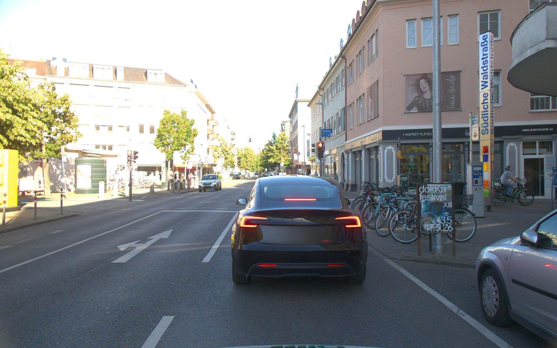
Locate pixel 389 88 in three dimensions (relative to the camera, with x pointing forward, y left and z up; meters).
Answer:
(27.35, -6.21, 4.58)

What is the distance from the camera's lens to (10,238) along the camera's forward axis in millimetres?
12333

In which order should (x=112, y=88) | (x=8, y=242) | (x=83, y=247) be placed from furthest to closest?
(x=112, y=88) > (x=8, y=242) > (x=83, y=247)

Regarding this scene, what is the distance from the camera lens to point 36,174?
33.8 meters

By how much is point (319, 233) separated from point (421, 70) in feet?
76.0

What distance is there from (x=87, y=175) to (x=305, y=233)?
3396 centimetres

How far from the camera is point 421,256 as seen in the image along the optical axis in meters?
8.37

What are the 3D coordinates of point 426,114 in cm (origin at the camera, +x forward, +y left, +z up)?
(2668, -818, 305)

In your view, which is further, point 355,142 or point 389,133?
point 355,142

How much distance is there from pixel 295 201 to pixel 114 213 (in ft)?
51.6

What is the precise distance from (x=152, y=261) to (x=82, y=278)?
4.52 feet

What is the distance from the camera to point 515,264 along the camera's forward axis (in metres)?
4.44

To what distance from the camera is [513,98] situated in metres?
25.2

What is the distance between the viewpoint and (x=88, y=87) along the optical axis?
78.0 meters

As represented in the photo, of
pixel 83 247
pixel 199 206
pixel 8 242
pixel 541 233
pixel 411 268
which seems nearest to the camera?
pixel 541 233

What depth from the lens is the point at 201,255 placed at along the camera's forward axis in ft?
28.5

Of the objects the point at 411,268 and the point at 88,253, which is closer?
the point at 411,268

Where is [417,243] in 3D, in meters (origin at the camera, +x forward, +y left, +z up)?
(9.90, -2.83, -1.46)

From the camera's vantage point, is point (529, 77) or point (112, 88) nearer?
point (529, 77)

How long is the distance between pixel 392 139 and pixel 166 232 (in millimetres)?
17892

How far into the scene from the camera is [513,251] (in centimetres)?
457

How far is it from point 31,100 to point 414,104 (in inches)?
777

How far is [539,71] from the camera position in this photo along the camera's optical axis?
10967 mm
